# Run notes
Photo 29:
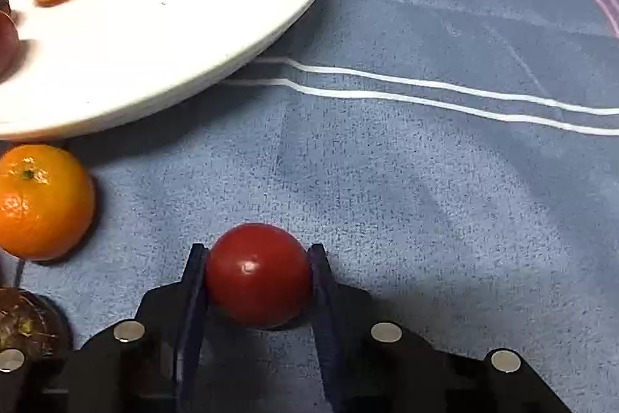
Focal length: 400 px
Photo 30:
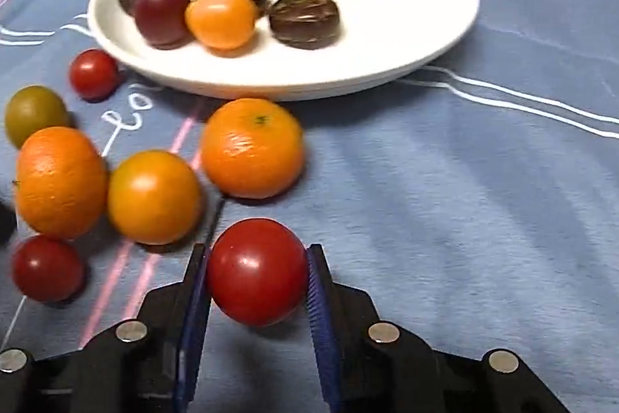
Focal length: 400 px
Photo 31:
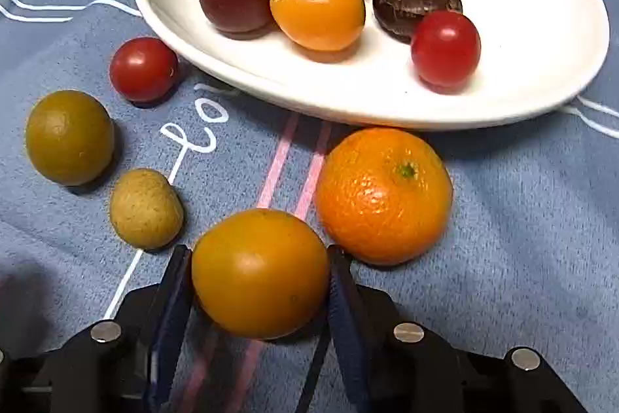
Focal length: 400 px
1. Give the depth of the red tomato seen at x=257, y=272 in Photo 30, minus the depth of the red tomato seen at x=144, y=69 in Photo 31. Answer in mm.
-63 mm
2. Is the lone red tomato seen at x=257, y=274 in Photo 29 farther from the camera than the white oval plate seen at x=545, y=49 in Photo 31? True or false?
false
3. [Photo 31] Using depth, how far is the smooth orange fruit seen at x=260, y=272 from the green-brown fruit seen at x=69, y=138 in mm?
89 mm
